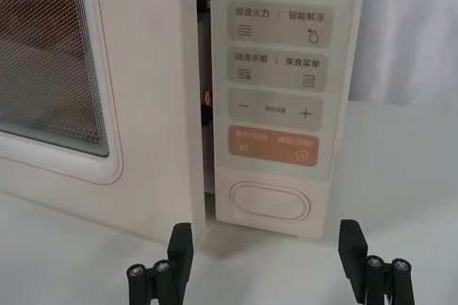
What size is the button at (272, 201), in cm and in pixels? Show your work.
True span ≈ 5.6 cm
Endpoints: (230, 194), (309, 208)
Span in pixels = √((309 - 230)² + (208 - 194)²) = 80 px
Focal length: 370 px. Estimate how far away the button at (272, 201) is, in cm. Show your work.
Depth = focal length × true span / span in pixels = 370 × 5.6 / 80 = 25.9 cm
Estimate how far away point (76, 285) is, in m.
0.246
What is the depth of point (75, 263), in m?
0.262
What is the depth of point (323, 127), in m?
0.226
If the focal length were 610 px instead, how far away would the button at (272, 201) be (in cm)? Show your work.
Depth = focal length × true span / span in pixels = 610 × 5.6 / 80 = 42.7 cm
